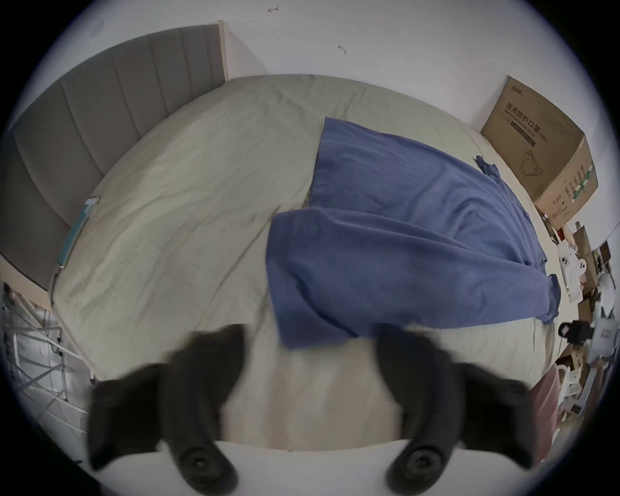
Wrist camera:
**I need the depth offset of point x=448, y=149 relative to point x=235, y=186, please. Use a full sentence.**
Behind point x=235, y=186, at a greater camera distance, sits point x=448, y=149, by 12.6 centimetres.

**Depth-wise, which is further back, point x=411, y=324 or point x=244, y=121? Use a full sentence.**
Between point x=411, y=324 and point x=244, y=121, the more distant from the lens is point x=244, y=121.

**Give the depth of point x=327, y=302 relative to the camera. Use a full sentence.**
Point x=327, y=302 appears at a camera distance of 15.0 centimetres.

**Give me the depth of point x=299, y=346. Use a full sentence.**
Looking through the camera, point x=299, y=346 is about 13.0 centimetres away.

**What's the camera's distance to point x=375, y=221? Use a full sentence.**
The camera's distance to point x=375, y=221 comes out to 18.8 centimetres.

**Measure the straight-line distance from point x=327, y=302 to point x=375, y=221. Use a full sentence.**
Measured in 3D, the distance from point x=327, y=302 to point x=375, y=221 is 10.1 centimetres.

